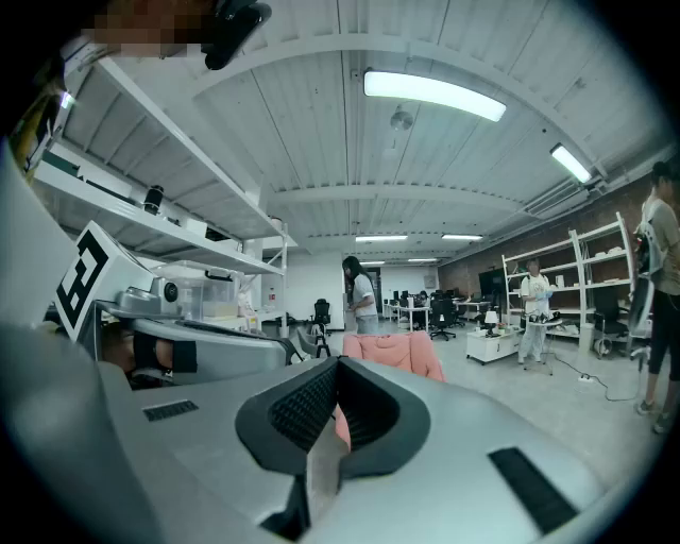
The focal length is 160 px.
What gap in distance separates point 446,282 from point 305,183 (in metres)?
5.78

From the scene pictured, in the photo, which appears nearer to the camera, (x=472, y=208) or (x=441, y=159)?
(x=441, y=159)

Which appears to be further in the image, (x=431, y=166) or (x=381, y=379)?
(x=431, y=166)

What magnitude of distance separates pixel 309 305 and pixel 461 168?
4988mm

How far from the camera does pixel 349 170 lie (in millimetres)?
2019

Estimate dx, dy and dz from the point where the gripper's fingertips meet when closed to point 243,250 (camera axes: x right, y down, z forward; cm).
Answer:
(-116.1, -37.0, 159.7)

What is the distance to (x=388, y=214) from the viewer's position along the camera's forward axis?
3225 millimetres

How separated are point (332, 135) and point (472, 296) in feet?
18.95

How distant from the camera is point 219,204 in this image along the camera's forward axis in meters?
0.94

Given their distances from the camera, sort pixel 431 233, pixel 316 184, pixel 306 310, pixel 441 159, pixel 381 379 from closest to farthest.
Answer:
pixel 381 379 → pixel 441 159 → pixel 316 184 → pixel 431 233 → pixel 306 310

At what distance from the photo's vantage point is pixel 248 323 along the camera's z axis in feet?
3.13

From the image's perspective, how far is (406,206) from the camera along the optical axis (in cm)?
291.4

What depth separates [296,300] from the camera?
4.98 m

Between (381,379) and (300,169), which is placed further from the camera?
(300,169)

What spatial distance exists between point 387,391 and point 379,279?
591.4 centimetres

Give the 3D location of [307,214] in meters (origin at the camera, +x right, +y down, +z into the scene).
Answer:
(-0.729, -1.313, 3.160)

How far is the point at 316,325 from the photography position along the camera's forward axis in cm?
435.3

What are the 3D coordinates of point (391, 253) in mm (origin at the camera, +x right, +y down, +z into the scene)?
(1753, -844, 5543)

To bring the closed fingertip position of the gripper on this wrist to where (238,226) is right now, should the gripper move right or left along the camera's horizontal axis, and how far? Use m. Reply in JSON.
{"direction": "left", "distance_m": 0.992}

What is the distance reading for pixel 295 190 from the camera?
2.32 m

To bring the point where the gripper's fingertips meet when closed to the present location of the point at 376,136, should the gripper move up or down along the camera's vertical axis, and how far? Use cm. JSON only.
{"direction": "up", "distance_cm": 163.8}

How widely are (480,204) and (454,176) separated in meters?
0.92

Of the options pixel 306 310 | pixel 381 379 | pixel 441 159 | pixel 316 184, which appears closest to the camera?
pixel 381 379

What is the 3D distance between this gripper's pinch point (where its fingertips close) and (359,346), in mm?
1099

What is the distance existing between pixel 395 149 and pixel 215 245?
5.882ft

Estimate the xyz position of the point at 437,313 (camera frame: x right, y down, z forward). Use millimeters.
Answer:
(2337, 914, 3562)

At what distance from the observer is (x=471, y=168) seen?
1.71 m
